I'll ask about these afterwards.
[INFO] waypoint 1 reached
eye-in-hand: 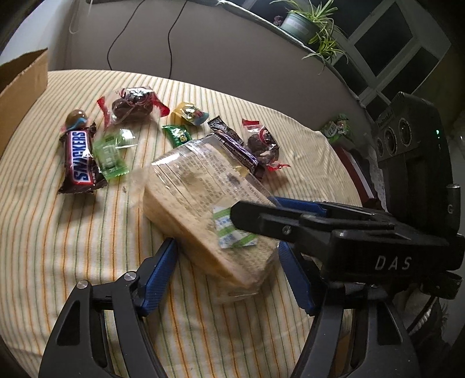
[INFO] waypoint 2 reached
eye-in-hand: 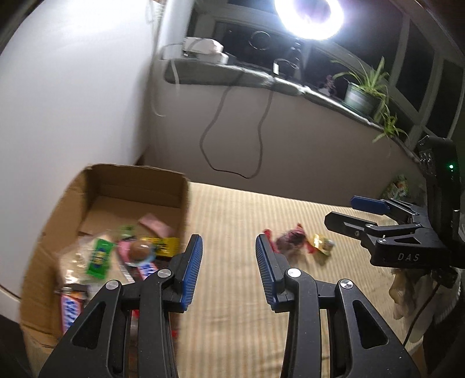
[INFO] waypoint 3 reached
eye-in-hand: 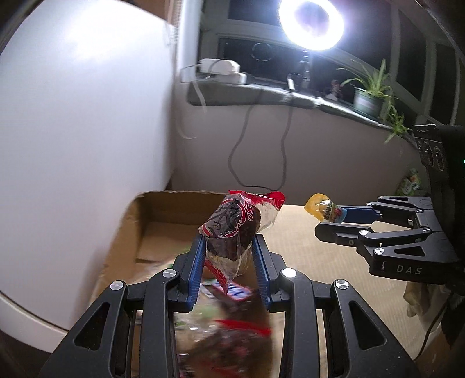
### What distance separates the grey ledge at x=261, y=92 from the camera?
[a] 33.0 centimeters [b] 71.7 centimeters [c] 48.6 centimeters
c

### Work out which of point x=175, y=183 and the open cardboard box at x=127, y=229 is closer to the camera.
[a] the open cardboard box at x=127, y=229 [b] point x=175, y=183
a

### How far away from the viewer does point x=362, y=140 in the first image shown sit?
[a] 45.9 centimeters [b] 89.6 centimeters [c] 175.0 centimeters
b

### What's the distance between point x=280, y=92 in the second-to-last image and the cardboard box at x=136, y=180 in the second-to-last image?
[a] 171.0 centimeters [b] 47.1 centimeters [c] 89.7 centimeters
b

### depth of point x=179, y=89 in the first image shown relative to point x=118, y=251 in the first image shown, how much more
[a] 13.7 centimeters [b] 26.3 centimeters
a

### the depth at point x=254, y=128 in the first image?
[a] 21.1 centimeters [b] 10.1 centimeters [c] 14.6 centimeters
a

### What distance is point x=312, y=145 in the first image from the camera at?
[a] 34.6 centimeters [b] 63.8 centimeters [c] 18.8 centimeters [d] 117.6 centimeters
a

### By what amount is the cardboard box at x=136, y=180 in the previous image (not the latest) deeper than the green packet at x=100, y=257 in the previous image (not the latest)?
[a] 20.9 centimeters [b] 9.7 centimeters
b

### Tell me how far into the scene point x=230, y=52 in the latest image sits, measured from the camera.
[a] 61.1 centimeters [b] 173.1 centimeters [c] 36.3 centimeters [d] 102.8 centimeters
d

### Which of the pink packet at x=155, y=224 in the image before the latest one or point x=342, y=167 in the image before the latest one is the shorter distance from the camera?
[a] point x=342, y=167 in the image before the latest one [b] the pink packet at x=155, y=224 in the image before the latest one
b

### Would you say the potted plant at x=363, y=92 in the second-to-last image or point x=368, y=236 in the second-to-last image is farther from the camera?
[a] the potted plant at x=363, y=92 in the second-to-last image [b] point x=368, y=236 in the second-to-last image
a

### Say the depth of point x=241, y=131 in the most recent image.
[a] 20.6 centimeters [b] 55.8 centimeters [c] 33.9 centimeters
b

